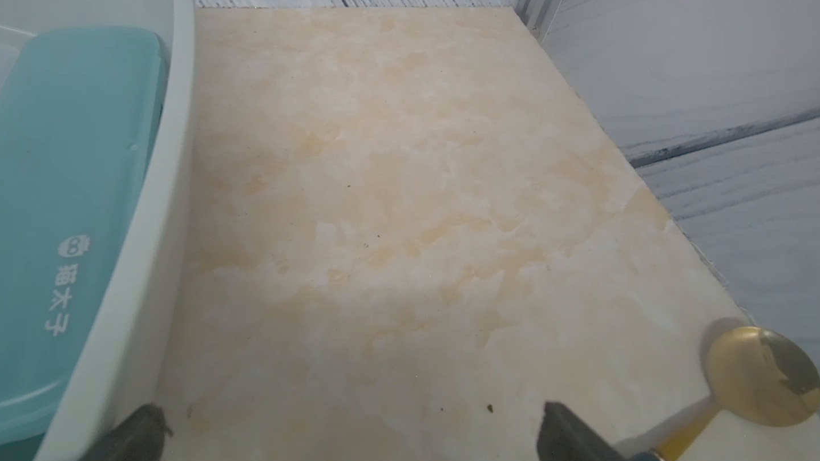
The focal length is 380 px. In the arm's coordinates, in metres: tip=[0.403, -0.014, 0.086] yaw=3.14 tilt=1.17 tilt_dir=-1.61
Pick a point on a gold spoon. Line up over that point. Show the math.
Gold spoon: at (761, 373)
Spot straight below the gripper: (341, 455)
Gap right in the image ~ 0.191 m
Gap up in the image ~ 0.030 m
Image right, in the arm's axes = (cos(yaw), sin(yaw)) = (cos(3.14), sin(3.14)) = (-1.000, 0.002)
Image up, in the arm's axes = (-sin(yaw), cos(yaw)) = (-0.002, -1.000)
Move = gap right * image right + gap up * image up = 0.191 * (-1.000, 0.002) + 0.030 * (-0.002, -1.000) = (-0.191, -0.030) m
Goal = tip + move = (0.403, -0.014) + (-0.191, -0.030) = (0.212, -0.044) m
Length of the move = sqrt((-0.191)**2 + (-0.030)**2) = 0.193 m
Lined up before moving (within 0.02 m)? 0.193 >= 0.02, so no
